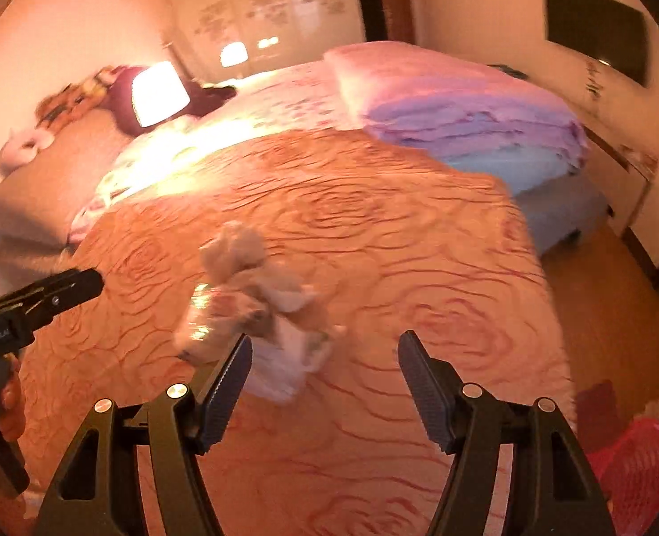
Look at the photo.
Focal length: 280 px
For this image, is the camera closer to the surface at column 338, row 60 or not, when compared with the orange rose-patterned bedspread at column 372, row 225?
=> no
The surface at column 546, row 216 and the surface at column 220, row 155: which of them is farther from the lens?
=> I'd go with the surface at column 546, row 216.
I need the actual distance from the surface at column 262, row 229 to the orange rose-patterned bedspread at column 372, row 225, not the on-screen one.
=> 103 mm or so.
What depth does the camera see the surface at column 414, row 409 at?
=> About 141 mm.
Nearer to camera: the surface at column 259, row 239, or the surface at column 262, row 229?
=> Pretty sure it's the surface at column 259, row 239.
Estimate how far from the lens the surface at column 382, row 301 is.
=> 191 mm, roughly.
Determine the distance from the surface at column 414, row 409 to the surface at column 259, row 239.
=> ~151 mm
